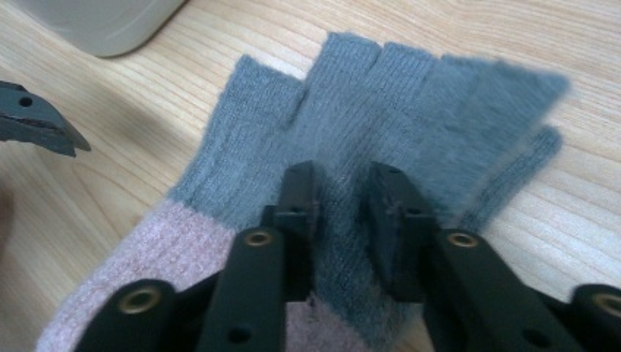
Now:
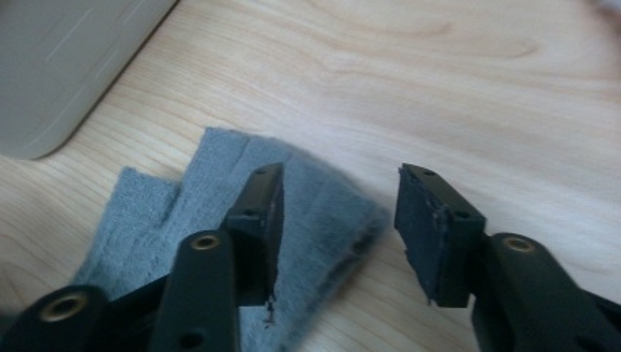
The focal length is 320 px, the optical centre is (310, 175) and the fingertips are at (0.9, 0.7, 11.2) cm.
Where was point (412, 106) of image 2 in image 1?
[572, 37]
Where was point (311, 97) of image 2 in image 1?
[446, 19]
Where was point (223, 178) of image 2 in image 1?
[357, 82]
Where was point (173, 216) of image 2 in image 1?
[300, 119]
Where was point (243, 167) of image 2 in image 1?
[380, 74]
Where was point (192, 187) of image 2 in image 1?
[320, 88]
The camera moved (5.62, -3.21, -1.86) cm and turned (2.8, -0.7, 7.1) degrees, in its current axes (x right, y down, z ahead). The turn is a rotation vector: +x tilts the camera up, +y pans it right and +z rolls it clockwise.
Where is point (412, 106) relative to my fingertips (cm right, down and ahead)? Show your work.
Match in image 1: (572, 37)
Lens distortion: small
Without the rotation = (572, 37) rotated by (-2.8, 0.7, -7.1) degrees = (555, 23)
Shift in x = 555 - 412 = 143 px
Pixels from centre = 555 - 310 = 245 px
Depth = (focal length × move right - pixels from centre × move ahead) / shift = (320 × 5.62 - 245 × (-1.86)) / 143 = (1798.4 - (-455.7)) / 143 = 2254.1 / 143 = 15.8 cm
Right of the camera = (x - centre x) × depth / focal length = (412 - 310) × 15.8 / 320 = 5.0 cm
Down from the camera = (y - centre y) × depth / focal length = (106 - 175) × 15.8 / 320 = -3.4 cm
From the fingertips = (right, down, depth) - fingertips = (5.0, -3.4, 15.8) - (0.9, 0.7, 11.2) = (4.1, -4.1, 4.6) cm
Is that point where the fingertips would close? no
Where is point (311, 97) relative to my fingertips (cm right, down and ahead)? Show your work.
Match in image 1: (446, 19)
Lens distortion: small
Without the rotation = (446, 19) rotated by (-2.8, 0.7, -7.1) degrees = (428, 22)
Shift in x = 428 - 311 = 117 px
Pixels from centre = 428 - 310 = 118 px
Depth = (focal length × move right - pixels from centre × move ahead) / shift = (320 × 5.62 - 118 × (-1.86)) / 117 = (1798.4 - (-219.48)) / 117 = 2017.88 / 117 = 17.2 cm
Right of the camera = (x - centre x) × depth / focal length = (311 - 310) × 17.2 / 320 = 0.1 cm
Down from the camera = (y - centre y) × depth / focal length = (97 - 175) × 17.2 / 320 = -4.2 cm
From the fingertips = (right, down, depth) - fingertips = (0.1, -4.2, 17.2) - (0.9, 0.7, 11.2) = (-0.8, -4.9, 6.0) cm
Is that point where the fingertips would close? no
